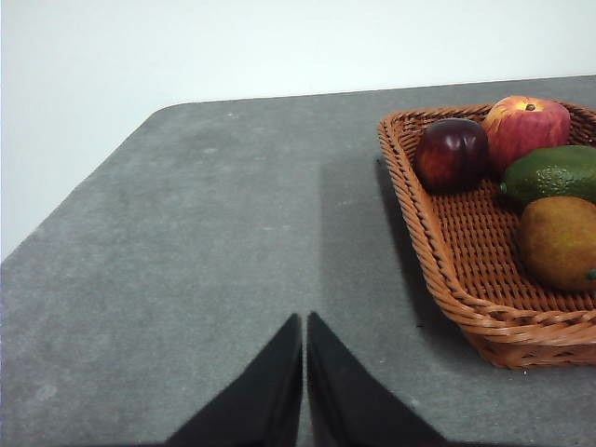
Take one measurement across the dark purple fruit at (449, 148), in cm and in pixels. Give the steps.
True size ≈ 6.4 cm
Edges: (444, 119), (458, 192)
Apparent size = sqrt((458 - 444)^2 + (192 - 119)^2) = 74 px
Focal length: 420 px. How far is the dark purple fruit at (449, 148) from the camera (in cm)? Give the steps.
Distance from the camera = focal length * true size / apparent size = 420 * 6.4 / 74 = 36.3 cm
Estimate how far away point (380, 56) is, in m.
0.677
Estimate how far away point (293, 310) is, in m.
0.290
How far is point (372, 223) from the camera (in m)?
0.372
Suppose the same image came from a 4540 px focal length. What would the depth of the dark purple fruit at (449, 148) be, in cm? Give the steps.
Distance from the camera = focal length * true size / apparent size = 4540 * 6.4 / 74 = 392.6 cm
